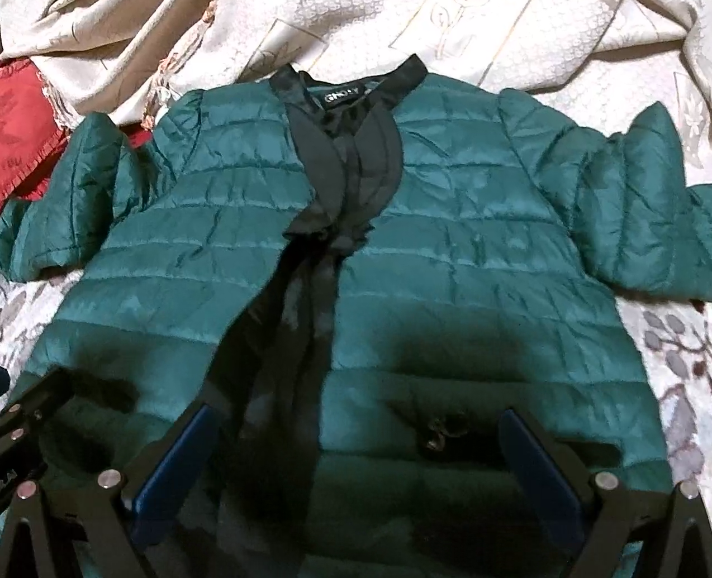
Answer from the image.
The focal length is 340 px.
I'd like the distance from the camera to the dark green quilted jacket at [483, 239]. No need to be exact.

Somewhere near 24 cm.

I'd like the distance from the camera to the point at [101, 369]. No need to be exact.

Somewhere near 17 cm.

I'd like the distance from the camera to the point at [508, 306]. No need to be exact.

Somewhere near 19 cm.

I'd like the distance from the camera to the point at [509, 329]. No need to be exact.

Somewhere near 18 cm.

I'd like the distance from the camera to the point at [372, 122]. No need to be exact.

Somewhere near 29 cm.

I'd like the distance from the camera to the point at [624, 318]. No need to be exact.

Somewhere near 21 cm.

